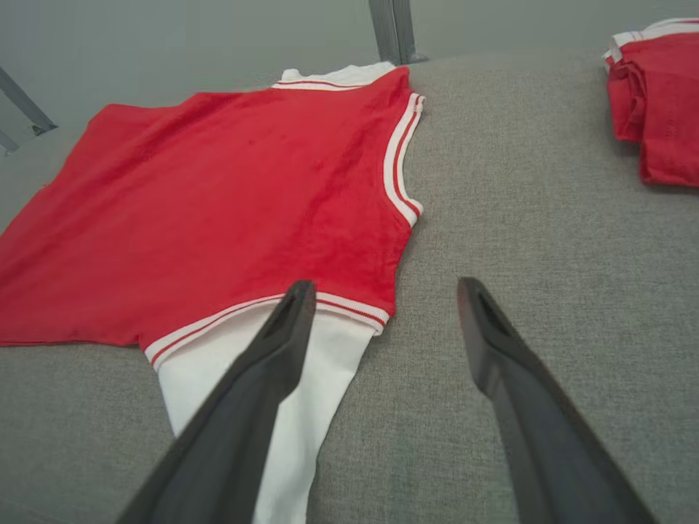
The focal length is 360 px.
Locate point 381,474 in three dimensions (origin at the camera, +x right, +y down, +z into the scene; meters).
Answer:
(0.015, 0.101, 0.169)

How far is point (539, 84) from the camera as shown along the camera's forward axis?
297 mm

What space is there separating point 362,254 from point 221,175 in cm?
17.6

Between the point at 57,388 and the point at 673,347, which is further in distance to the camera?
the point at 57,388

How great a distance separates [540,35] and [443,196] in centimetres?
56.6

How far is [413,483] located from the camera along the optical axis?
16.2cm

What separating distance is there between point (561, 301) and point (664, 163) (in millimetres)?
108

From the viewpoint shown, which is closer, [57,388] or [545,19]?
[57,388]

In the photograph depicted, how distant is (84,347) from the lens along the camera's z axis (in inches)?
10.73

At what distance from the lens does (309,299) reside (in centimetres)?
10.2

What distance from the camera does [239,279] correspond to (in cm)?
23.5

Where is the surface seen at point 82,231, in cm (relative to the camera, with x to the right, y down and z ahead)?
(-24.7, -2.8, 34.1)

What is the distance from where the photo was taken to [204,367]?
20.6 centimetres

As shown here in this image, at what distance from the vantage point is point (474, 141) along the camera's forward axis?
272 millimetres

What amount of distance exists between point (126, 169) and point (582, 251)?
1.358 ft

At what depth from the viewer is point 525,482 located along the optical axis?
0.061 meters

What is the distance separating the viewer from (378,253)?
0.222 meters

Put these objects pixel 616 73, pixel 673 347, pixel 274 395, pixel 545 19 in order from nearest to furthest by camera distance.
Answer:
pixel 274 395
pixel 673 347
pixel 616 73
pixel 545 19

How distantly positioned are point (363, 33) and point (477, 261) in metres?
0.619

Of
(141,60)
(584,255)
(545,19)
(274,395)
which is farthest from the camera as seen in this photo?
(141,60)

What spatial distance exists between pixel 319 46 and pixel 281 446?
2.384 ft

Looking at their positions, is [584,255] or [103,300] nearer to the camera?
[584,255]

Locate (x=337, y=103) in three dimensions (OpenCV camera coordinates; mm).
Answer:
(-11, -149, 338)
